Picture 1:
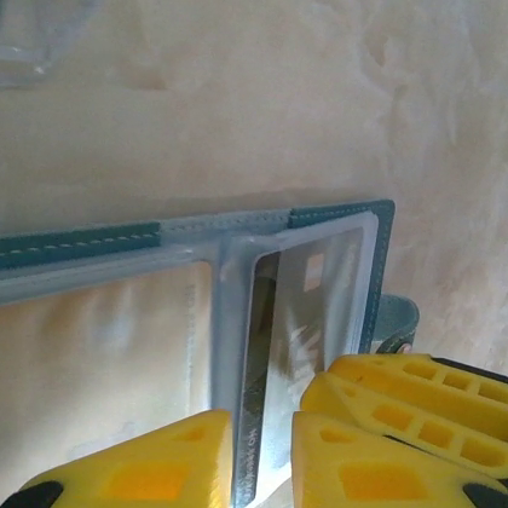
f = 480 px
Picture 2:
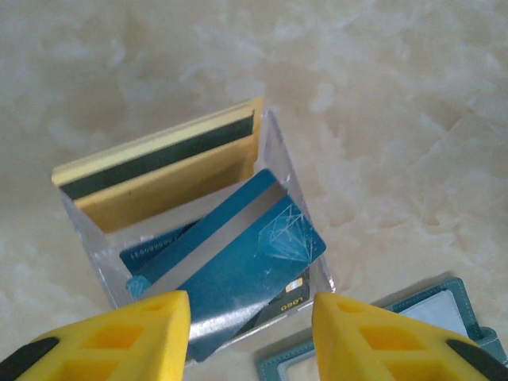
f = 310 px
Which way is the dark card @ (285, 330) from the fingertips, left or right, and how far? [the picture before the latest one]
0.7 cm to the right

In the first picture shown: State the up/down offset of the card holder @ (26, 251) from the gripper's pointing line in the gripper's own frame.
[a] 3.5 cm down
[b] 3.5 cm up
b

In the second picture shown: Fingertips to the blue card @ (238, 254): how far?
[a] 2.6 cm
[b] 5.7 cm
b

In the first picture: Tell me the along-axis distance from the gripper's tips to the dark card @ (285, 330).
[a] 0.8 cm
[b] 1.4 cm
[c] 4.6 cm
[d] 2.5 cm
c

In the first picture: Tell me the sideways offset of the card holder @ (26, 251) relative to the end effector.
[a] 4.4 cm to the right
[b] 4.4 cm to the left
b

